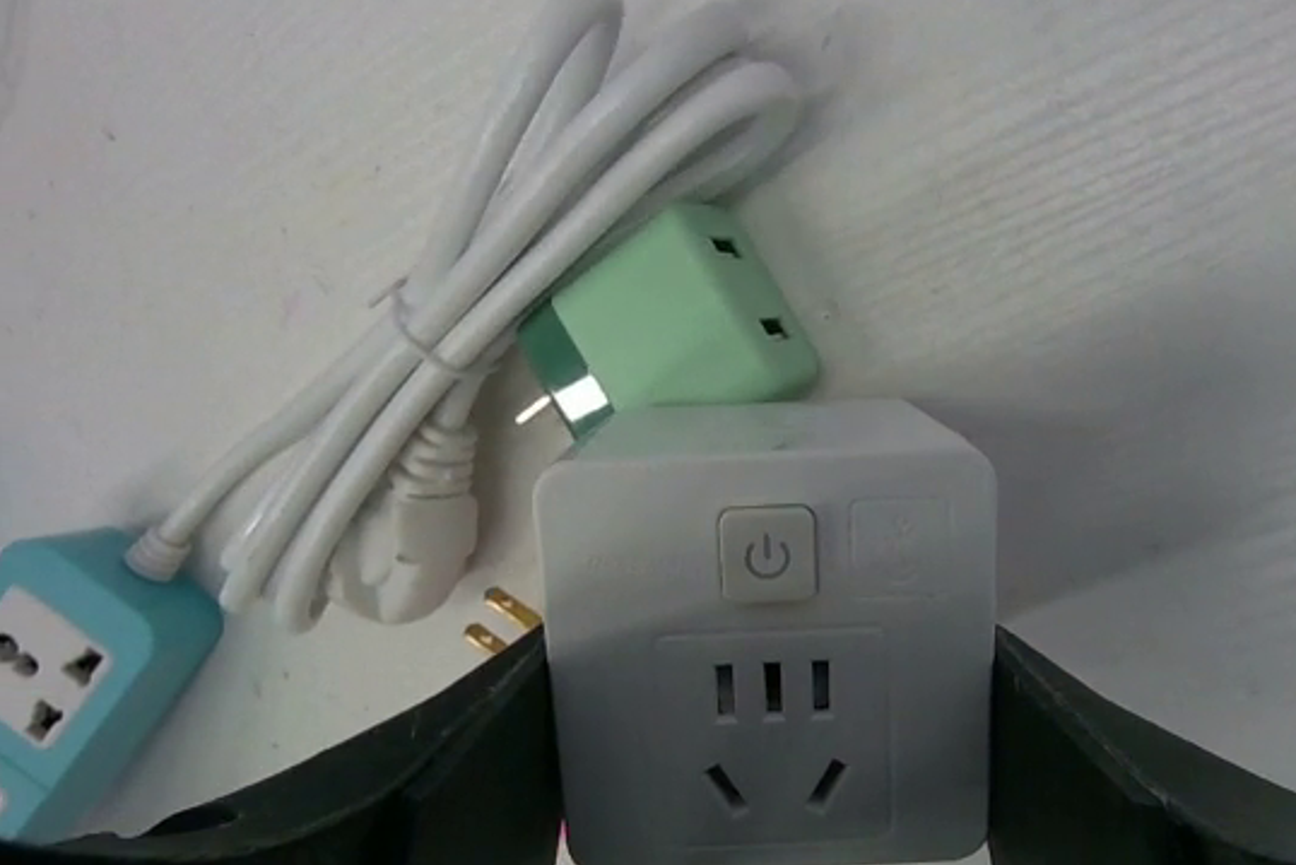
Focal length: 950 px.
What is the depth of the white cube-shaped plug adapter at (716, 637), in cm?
12.4
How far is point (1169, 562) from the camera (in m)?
0.17
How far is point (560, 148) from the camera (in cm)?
17.1
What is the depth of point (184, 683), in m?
0.30
